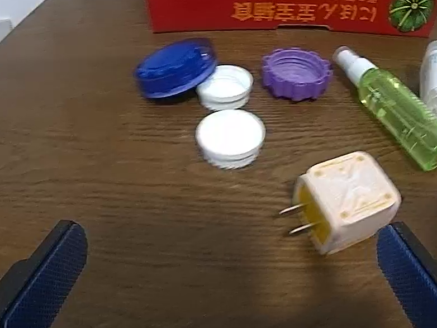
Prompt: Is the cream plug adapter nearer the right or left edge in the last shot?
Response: Right.

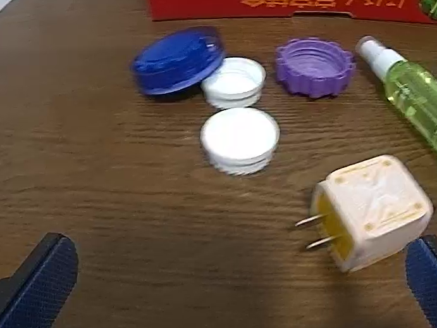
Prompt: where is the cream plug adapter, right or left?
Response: Right.

